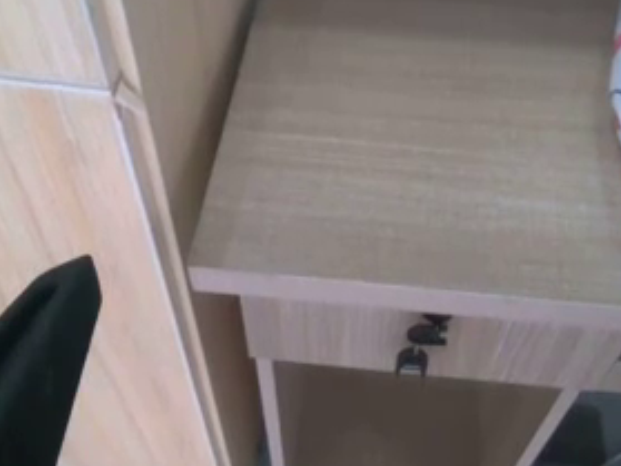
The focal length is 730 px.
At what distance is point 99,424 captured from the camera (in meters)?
0.860

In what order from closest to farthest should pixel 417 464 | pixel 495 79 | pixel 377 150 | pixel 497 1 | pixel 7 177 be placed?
pixel 7 177
pixel 377 150
pixel 495 79
pixel 497 1
pixel 417 464

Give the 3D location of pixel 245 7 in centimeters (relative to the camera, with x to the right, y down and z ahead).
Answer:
(-5.9, -20.0, 68.9)

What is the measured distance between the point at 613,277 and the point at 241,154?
0.926 ft

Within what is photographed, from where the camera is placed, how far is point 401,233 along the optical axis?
0.526 meters

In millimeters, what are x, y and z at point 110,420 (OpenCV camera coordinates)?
(-234, 218, 842)

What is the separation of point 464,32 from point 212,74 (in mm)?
229

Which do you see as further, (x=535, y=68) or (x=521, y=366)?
(x=535, y=68)

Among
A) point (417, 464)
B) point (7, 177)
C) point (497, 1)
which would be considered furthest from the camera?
point (417, 464)

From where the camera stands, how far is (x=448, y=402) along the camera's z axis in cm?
109.3

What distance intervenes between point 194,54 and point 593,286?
33.0 cm

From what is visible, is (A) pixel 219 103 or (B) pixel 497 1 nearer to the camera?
(A) pixel 219 103

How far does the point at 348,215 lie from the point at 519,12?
29.3 centimetres

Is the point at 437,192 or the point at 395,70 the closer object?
the point at 437,192

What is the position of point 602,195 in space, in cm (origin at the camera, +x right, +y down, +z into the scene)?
(21.5, -2.7, 55.3)

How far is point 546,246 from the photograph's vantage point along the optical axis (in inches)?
20.53

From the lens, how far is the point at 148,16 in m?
0.465

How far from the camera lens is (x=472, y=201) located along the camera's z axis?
546 millimetres

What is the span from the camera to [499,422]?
0.917 metres

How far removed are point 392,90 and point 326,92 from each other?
0.055 m

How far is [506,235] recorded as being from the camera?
52.8 cm

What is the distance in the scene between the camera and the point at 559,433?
3.893 ft

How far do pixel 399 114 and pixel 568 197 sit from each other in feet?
0.482
